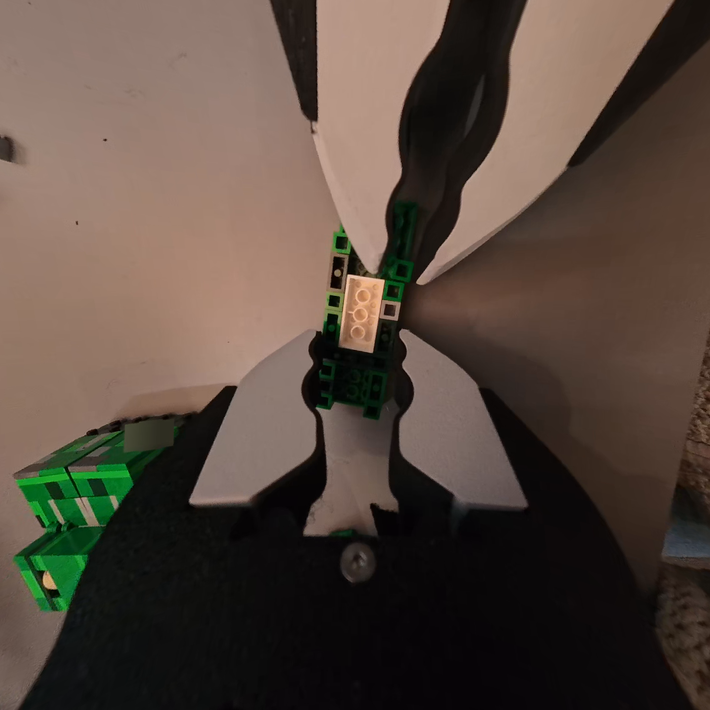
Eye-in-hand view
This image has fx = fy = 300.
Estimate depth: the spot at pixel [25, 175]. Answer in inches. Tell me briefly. About 6.1 inches.
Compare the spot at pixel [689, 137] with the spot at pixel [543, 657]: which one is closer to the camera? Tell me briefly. Closer: the spot at pixel [543, 657]
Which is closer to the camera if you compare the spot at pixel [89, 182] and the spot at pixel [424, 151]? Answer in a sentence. That would be the spot at pixel [424, 151].
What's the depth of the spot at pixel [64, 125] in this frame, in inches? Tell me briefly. About 5.7 inches from the camera.
